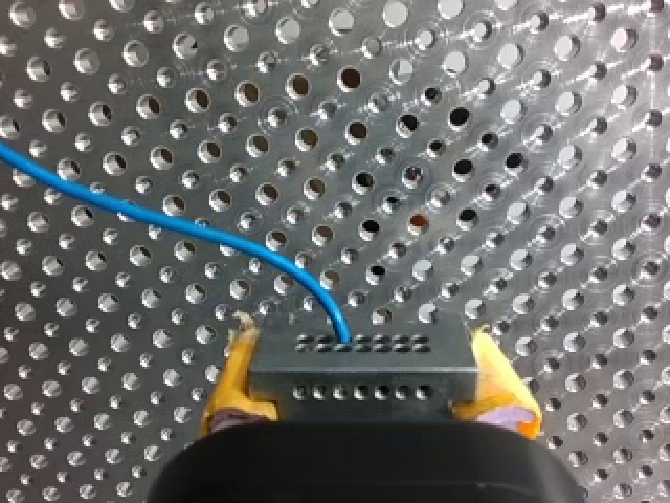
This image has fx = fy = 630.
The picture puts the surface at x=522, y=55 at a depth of 235 millimetres.
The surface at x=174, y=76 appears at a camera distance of 250 millimetres.
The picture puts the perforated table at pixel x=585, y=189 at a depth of 248 millimetres.
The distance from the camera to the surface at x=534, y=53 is 234 millimetres.
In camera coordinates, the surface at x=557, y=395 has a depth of 278 millimetres.
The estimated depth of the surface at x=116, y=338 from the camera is 293 millimetres.
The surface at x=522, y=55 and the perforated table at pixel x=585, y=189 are 58 millimetres apart.
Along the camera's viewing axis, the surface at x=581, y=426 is 284 millimetres out.
